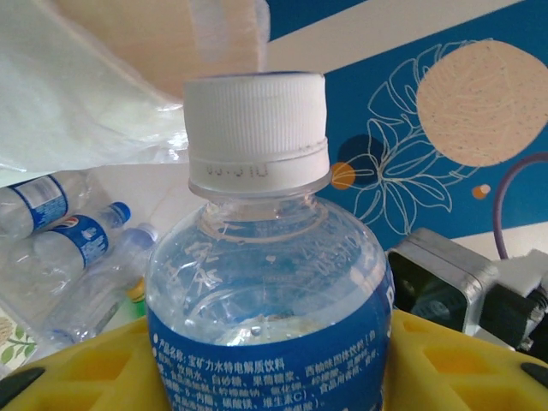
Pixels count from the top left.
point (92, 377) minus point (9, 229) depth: -231 millimetres.
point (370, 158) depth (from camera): 734 millimetres.
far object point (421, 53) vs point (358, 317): Point (421, 53).
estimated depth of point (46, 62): 94 millimetres.
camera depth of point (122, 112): 117 millimetres.
